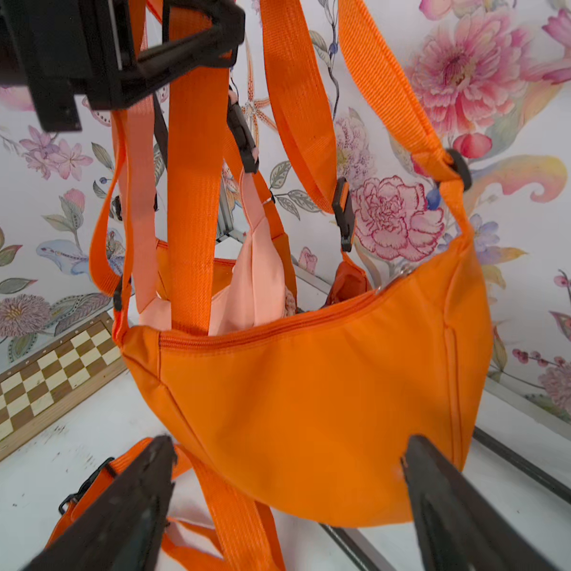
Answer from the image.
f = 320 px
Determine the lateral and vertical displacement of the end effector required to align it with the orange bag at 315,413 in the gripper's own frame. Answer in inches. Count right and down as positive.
0.6, 2.3

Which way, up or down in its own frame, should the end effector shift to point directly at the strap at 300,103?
up

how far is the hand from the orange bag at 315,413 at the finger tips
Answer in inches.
3.6

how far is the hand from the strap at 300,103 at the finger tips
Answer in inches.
9.6

